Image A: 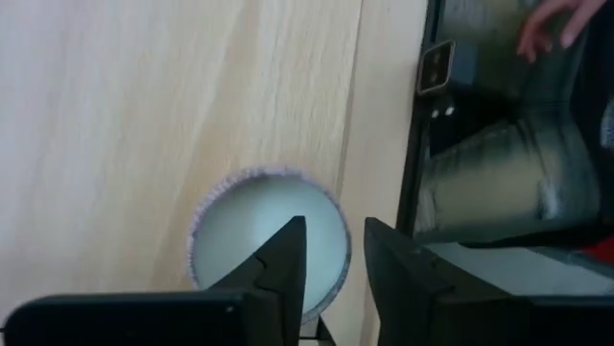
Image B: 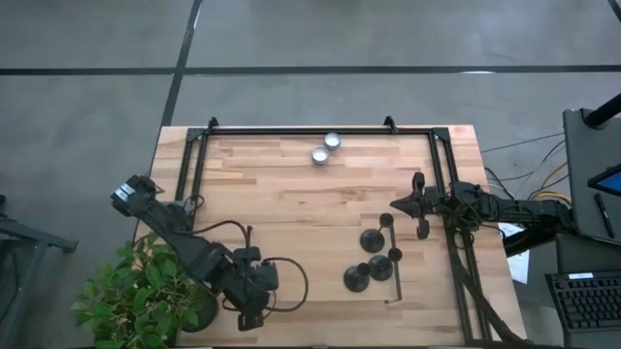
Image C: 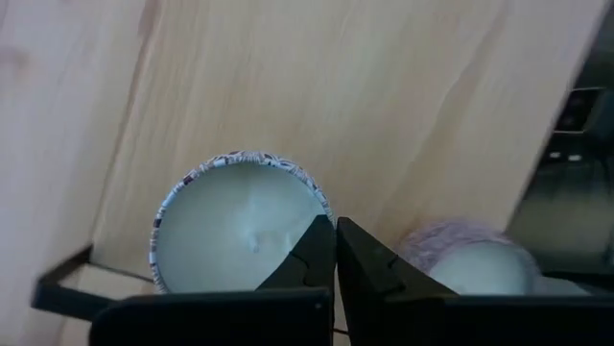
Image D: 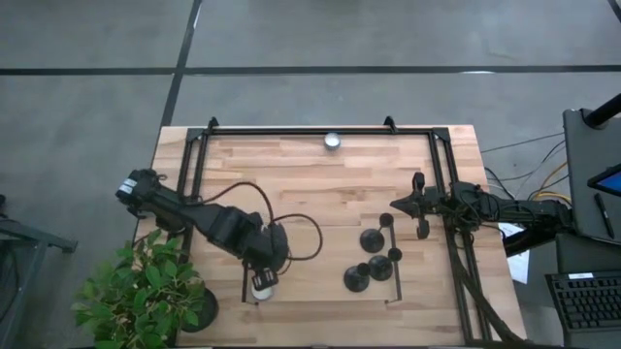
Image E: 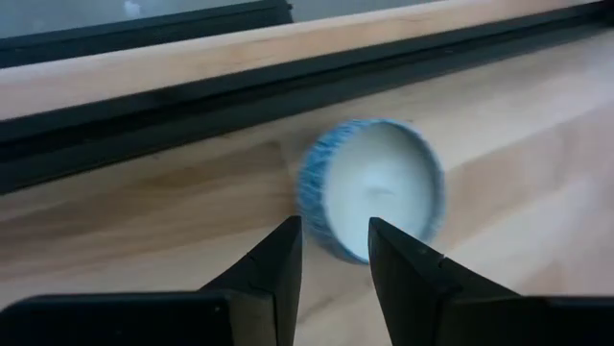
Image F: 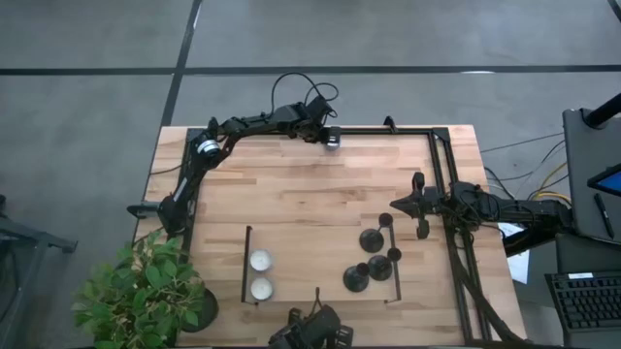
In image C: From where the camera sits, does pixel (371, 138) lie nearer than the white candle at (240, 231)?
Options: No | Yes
No
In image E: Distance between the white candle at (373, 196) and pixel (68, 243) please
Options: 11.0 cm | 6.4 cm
11.0 cm
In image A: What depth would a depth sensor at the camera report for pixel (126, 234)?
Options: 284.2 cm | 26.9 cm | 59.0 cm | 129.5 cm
26.9 cm
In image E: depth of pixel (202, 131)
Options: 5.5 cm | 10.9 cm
10.9 cm
